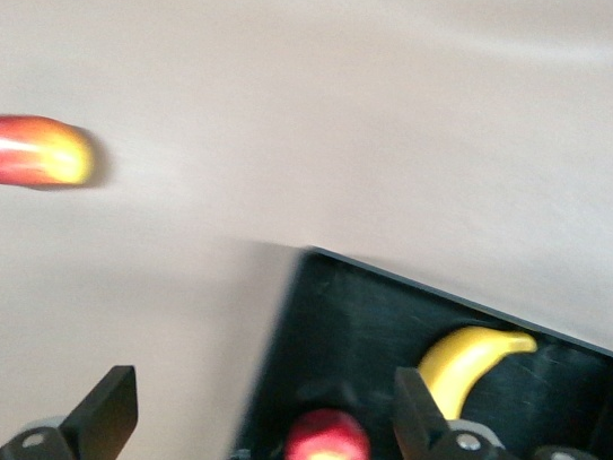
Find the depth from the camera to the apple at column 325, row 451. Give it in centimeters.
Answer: 35.0 centimeters, roughly.
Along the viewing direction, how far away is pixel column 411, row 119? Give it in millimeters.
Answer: Roughly 407 millimeters.
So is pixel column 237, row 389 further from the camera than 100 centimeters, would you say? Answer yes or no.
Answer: no
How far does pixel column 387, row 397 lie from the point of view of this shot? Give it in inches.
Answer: The depth is 16.3 inches.
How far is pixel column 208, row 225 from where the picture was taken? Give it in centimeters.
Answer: It's about 41.7 centimeters away.
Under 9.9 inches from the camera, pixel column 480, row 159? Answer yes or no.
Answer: no
